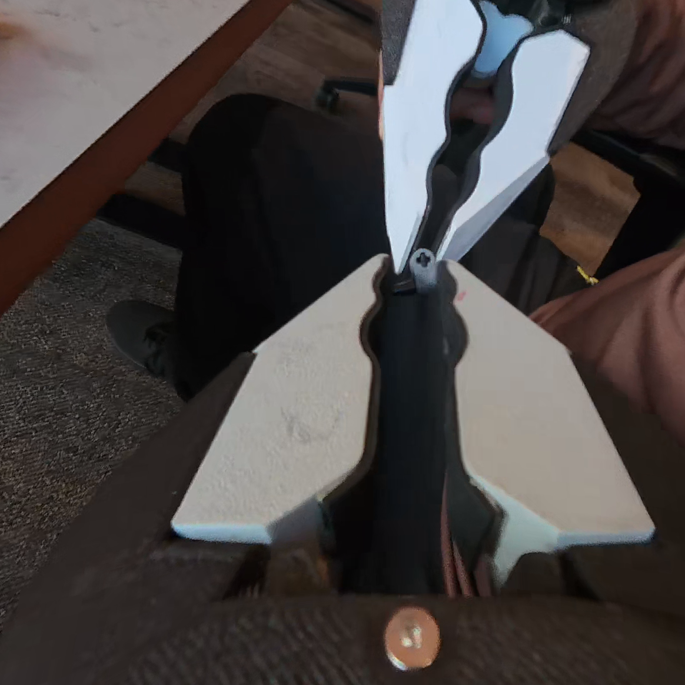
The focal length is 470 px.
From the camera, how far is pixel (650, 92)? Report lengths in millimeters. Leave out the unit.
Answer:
242
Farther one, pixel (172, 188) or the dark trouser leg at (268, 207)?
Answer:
pixel (172, 188)
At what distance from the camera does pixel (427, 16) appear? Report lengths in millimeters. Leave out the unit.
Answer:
150
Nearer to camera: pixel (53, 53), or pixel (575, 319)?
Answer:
pixel (53, 53)
